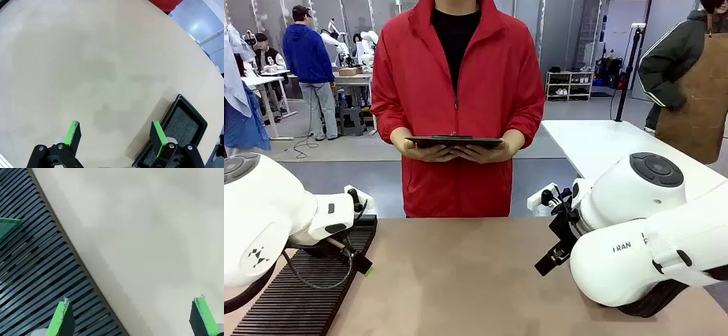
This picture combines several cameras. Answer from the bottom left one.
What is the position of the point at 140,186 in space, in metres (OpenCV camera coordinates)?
(0.034, -0.081, 0.251)

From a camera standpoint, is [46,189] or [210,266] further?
[46,189]

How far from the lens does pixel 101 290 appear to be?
24.7cm

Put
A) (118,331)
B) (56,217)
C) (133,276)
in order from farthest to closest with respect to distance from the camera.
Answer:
(56,217) → (133,276) → (118,331)

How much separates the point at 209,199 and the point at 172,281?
110 millimetres

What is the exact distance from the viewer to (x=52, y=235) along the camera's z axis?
246 mm

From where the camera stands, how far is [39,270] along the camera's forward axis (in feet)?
0.795

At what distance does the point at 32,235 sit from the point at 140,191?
14.3 cm

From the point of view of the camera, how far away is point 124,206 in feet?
0.827

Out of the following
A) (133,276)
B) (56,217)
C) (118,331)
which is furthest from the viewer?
(56,217)

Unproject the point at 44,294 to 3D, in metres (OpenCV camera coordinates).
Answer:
(-0.080, 0.049, 0.237)

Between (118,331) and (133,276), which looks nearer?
(118,331)

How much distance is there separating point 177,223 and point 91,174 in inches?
5.02

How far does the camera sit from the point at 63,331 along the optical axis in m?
0.119

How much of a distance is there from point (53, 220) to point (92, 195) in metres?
0.058

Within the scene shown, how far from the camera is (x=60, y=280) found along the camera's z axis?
9.28 inches

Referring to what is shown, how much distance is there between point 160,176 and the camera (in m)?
0.248

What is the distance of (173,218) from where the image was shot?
24.0 centimetres

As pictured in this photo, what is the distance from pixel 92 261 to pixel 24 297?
9.5cm

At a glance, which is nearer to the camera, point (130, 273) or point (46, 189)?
point (130, 273)

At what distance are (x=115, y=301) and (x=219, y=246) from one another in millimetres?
138

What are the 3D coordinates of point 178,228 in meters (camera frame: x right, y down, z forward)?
(0.077, -0.027, 0.237)

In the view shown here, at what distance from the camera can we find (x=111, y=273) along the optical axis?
24.6 centimetres
